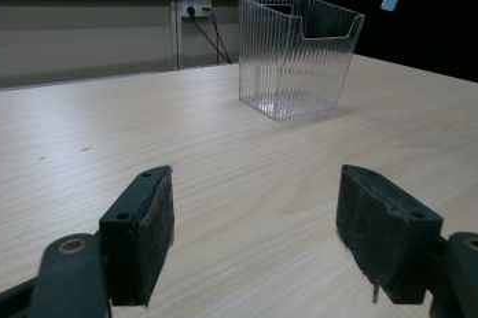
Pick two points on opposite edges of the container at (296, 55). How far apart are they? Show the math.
Physical span ≈ 12.3 cm
Edge pixels: (239, 59), (350, 59)
Apparent span = 350 - 239 = 111 px
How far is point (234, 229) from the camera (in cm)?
18.0
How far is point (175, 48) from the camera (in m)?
1.465
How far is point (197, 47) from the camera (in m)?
1.505
